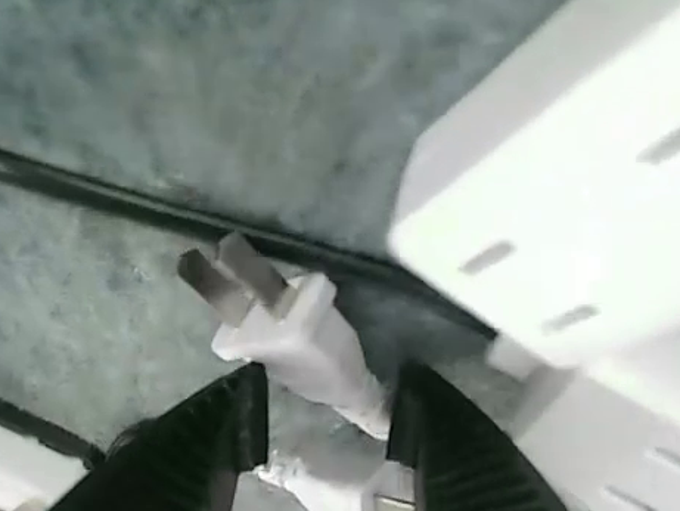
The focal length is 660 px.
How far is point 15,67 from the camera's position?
0.099 metres

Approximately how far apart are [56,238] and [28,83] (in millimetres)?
35

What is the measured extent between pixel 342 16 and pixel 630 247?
4.1 cm

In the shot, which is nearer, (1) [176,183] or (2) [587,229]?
(2) [587,229]

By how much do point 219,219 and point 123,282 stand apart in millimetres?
35

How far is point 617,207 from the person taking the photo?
6.2cm

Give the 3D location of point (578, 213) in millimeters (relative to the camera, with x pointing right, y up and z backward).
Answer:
(22, 4, -64)

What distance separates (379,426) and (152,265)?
0.173 feet

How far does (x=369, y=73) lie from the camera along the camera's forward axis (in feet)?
0.269

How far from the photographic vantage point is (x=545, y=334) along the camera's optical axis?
0.076 metres

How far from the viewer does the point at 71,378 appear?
168 millimetres

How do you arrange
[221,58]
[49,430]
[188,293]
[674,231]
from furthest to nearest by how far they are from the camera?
1. [49,430]
2. [188,293]
3. [221,58]
4. [674,231]

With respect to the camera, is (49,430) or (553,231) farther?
(49,430)

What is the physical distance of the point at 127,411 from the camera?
0.171 metres

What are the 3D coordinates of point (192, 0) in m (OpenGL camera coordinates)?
(-0.018, 0.031, -0.082)

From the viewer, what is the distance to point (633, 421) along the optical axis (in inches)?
3.27

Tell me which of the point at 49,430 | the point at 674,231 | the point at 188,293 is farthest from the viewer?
the point at 49,430

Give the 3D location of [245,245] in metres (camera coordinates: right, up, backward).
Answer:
(-0.015, 0.001, -0.102)

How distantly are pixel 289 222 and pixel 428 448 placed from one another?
0.134 ft

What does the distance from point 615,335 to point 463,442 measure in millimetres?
36

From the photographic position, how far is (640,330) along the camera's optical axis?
72mm

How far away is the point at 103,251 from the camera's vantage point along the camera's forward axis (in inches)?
4.91

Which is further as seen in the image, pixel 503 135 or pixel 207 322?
pixel 207 322
